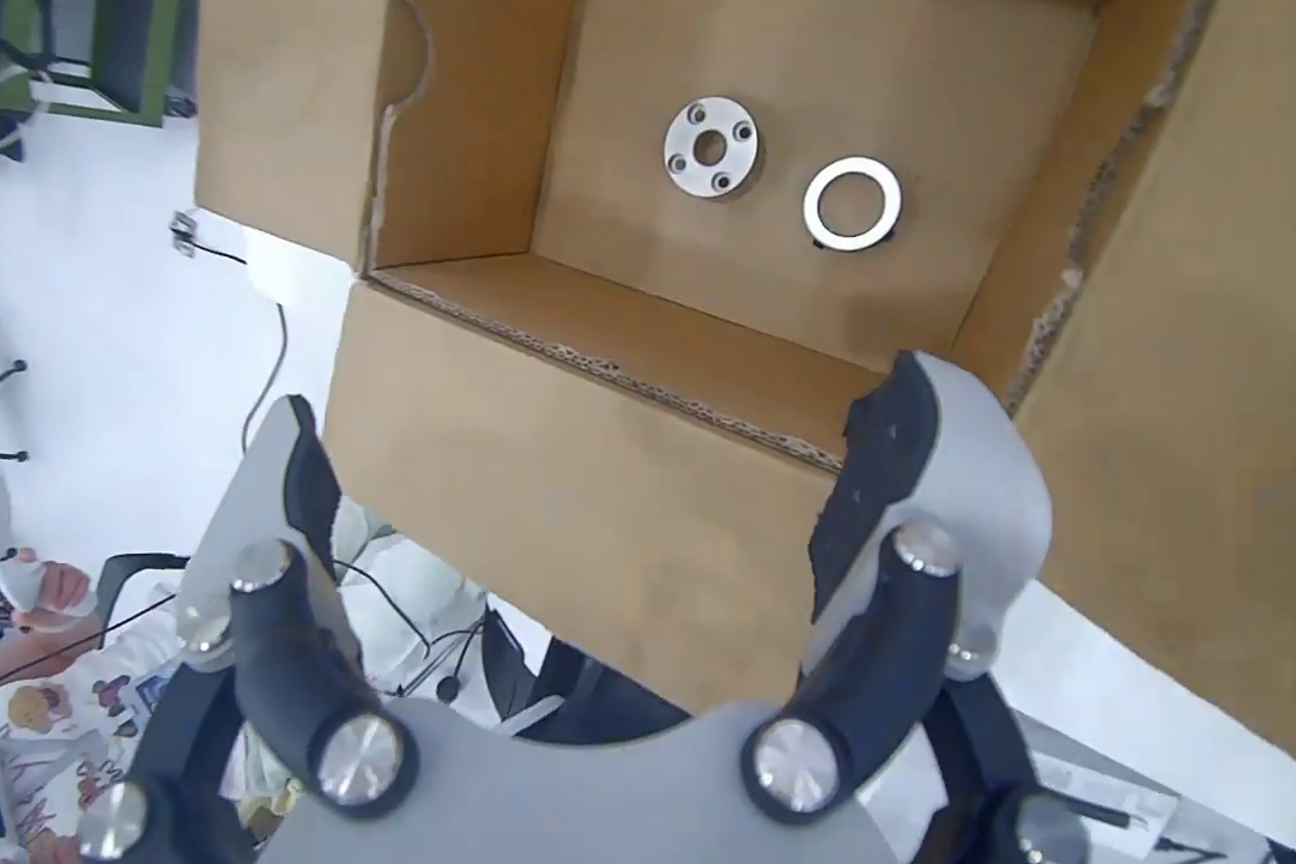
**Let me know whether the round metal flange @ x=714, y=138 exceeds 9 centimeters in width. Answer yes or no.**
no

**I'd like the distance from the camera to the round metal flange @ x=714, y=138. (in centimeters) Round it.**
~34 centimeters

